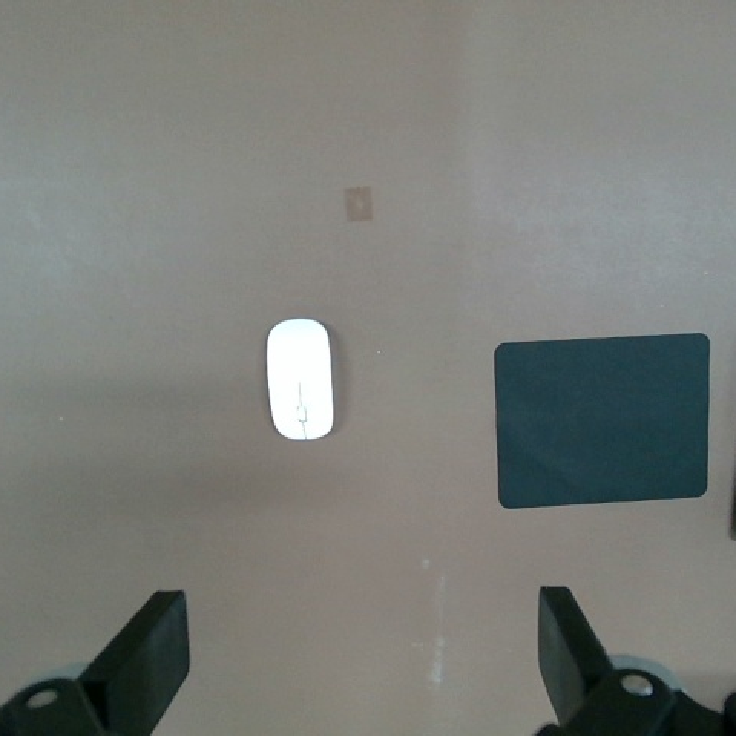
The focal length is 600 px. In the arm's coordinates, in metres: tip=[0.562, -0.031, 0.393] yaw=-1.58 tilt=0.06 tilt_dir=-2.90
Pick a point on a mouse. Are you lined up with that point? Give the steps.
Mouse: pixel (298, 345)
Spot straight below the gripper: (386, 378)
Error right in the picture: about -0.080 m
Error up in the picture: about 0.034 m
Picture right, in the arm's axes = (cos(yaw), sin(yaw)) = (cos(-1.58), sin(-1.58)) = (-0.009, -1.000)
Picture up, in the arm's axes = (-sin(yaw), cos(yaw)) = (1.000, -0.009)
Move = error right * picture right + error up * picture up = -0.080 * (-0.009, -1.000) + 0.034 * (1.000, -0.009) = (0.035, 0.080) m
Goal = tip + move = (0.562, -0.031) + (0.035, 0.080) = (0.597, 0.049) m
Distance to move = sqrt(0.035^2 + 0.080^2) = 0.087 m
Lined up (within 0.02 m)? 0.087 >= 0.02, so no
